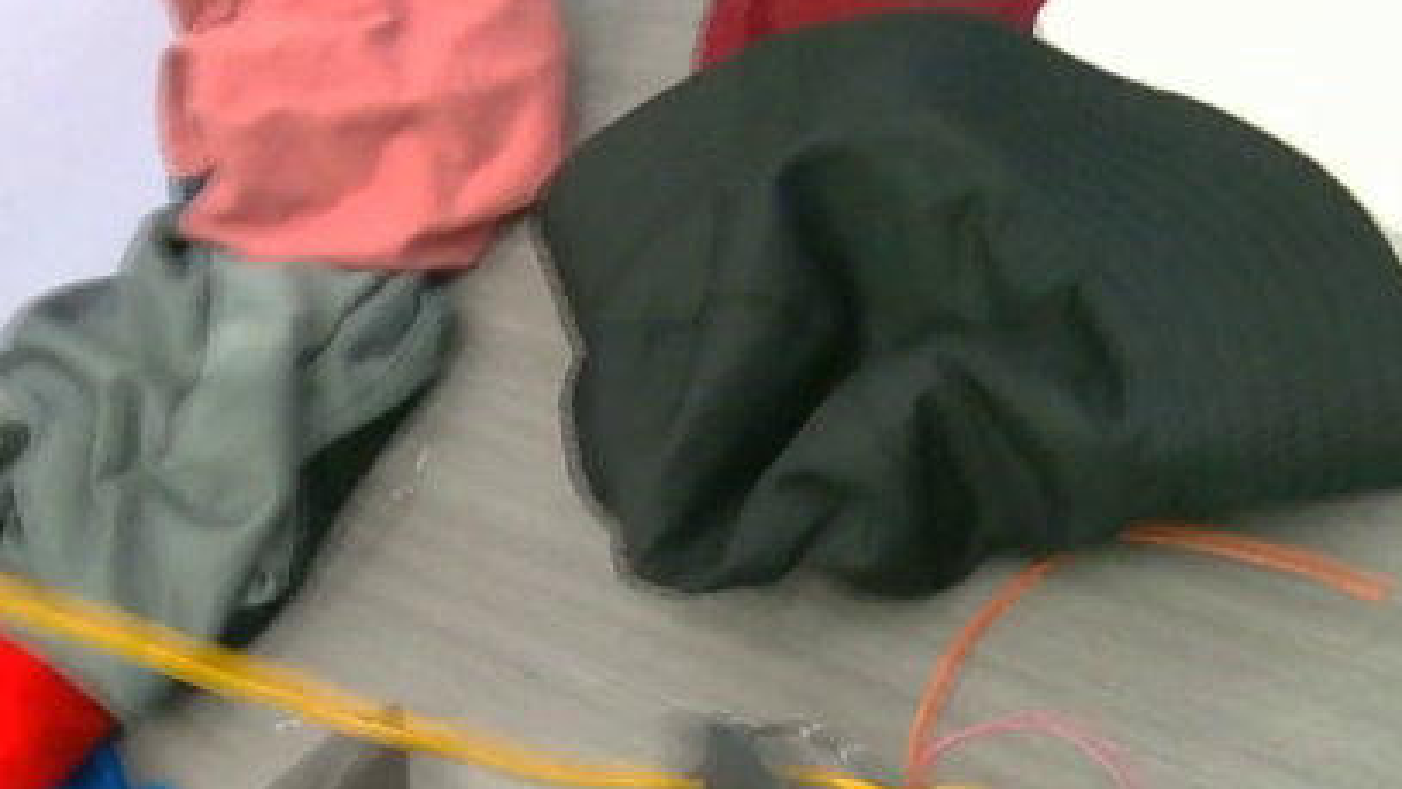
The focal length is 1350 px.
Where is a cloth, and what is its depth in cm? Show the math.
Position in the image: (359, 84)
Edge pixels: (163, 78), (562, 58)
Size in the image = √((562 − 163)² + (78 − 58)²) = 400 px
Actual size ≈ 17.1 cm
Depth = focal length × actual size ÷ size in the image = 1350 × 17.1 ÷ 400 = 57.7 cm
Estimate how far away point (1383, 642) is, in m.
0.34
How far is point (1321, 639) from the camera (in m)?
0.35
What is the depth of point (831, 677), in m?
0.40
